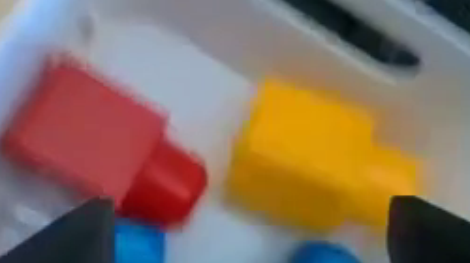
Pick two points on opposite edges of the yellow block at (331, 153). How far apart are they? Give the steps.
Real size ≈ 4.7 cm
Opposite edges: (301, 230), (351, 104)
Size in the image = √((351 - 301)² + (230 - 104)²) = 136 px
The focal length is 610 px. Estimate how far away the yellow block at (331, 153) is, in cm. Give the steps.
Distance from the camera = focal length · real size / size in the image = 610 · 4.7 / 136 = 21.1 cm
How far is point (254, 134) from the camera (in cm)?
19.8
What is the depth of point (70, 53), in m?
0.211
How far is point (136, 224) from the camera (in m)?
0.185
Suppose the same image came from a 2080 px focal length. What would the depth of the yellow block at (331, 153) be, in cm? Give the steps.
Distance from the camera = focal length · real size / size in the image = 2080 · 4.7 / 136 = 71.9 cm
